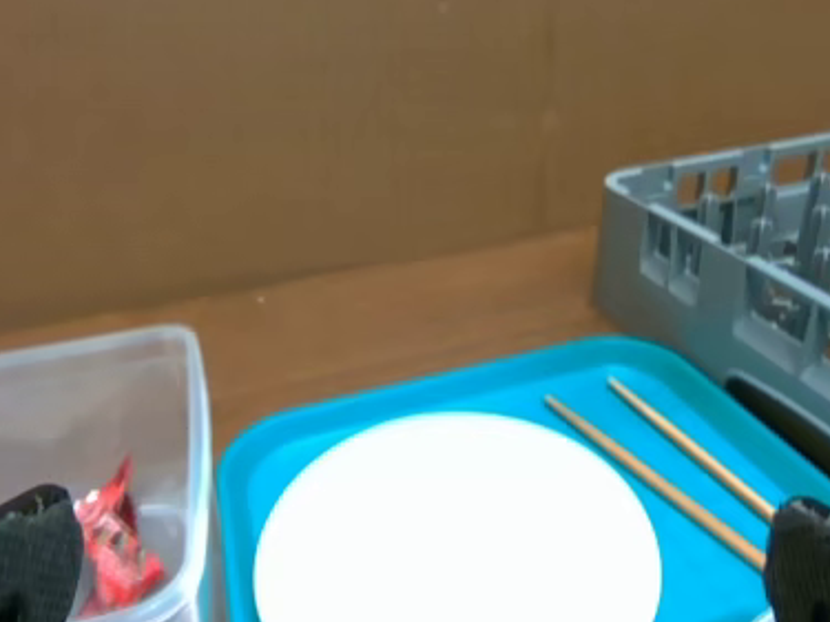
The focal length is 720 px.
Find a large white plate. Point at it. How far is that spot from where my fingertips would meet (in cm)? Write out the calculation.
Where the fingertips would meet: at (419, 527), depth: about 9.5 cm
Large white plate: at (461, 554), depth: about 35.1 cm
Forward = object depth - fingertip depth = 35.1 - 9.5 = 25.6 cm
Right of the fingertips: about 1.8 cm
Down from the fingertips: about 10.4 cm
Straight-line distance = sqrt(forward^2 + right^2 + down^2) = sqrt(25.6^2 + 1.8^2 + 10.4^2) = 27.7 cm
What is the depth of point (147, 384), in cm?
37.0
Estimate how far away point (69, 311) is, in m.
0.60
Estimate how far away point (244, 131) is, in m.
0.58
